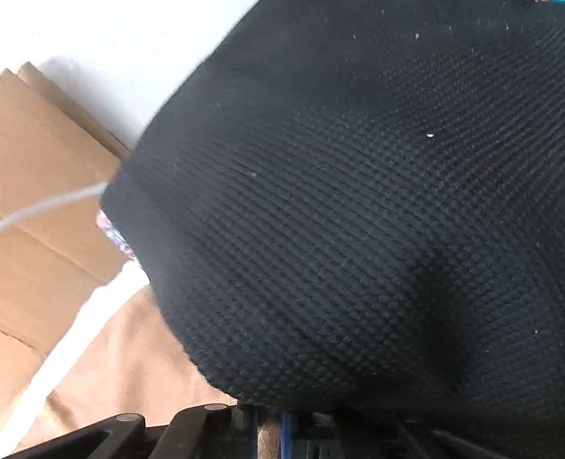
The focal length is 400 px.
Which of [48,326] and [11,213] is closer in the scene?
[11,213]

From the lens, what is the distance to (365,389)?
0.082 metres

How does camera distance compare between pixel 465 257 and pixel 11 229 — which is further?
pixel 11 229

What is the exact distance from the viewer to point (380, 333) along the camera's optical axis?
80mm

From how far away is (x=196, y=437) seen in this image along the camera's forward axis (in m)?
0.074

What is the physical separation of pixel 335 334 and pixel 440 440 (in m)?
0.036

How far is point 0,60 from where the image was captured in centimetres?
25.0

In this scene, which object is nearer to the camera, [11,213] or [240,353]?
[240,353]

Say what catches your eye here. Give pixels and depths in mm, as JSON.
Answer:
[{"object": "brown shirt", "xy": [122, 359], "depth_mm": 246}]

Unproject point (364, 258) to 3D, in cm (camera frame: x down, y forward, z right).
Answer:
(0.6, 8.5, 1.7)

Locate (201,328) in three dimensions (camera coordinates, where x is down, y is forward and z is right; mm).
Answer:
(23, 91, -19)

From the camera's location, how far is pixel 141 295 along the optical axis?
0.279 meters

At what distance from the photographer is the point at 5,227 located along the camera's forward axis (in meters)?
0.288

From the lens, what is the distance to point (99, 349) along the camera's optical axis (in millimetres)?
267

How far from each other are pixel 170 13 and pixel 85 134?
0.118 metres

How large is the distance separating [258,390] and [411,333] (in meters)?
0.035

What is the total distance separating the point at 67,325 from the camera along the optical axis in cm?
36.0

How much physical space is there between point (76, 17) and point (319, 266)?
11.98 inches
